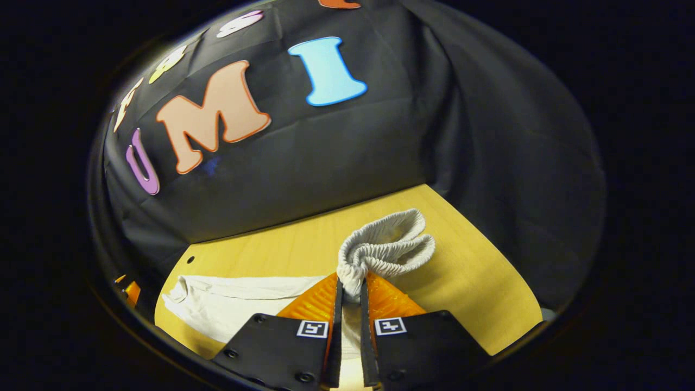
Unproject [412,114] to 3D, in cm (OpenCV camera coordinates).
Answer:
(20.2, -30.3, 46.2)

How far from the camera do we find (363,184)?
0.57m

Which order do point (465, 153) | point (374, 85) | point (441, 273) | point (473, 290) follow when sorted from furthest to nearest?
point (465, 153) → point (374, 85) → point (441, 273) → point (473, 290)

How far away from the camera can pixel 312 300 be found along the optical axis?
9.5 cm

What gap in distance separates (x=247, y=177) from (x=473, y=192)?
84.8cm

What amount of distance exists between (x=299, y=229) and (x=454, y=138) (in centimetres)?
65.2

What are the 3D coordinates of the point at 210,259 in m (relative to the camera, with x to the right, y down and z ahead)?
(-0.535, 0.264, 0.486)

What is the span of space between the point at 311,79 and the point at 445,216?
565mm

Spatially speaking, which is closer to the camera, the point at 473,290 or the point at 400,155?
the point at 473,290

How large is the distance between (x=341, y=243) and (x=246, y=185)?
1.255ft

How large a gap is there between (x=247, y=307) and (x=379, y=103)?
0.68m

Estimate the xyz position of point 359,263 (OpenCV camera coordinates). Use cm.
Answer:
(0.9, 6.0, 13.6)

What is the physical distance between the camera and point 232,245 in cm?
54.9

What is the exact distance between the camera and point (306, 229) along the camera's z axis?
531 millimetres

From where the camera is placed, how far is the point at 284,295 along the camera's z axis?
0.28 metres

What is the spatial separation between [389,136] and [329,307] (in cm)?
51.9

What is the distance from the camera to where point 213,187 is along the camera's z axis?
49.8cm

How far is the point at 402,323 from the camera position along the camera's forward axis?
0.06m

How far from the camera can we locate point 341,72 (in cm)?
38.0

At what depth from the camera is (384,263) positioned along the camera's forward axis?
5.71 inches

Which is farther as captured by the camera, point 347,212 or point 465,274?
point 347,212

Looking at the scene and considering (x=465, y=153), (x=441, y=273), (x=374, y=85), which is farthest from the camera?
(x=465, y=153)

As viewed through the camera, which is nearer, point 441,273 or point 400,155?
point 441,273
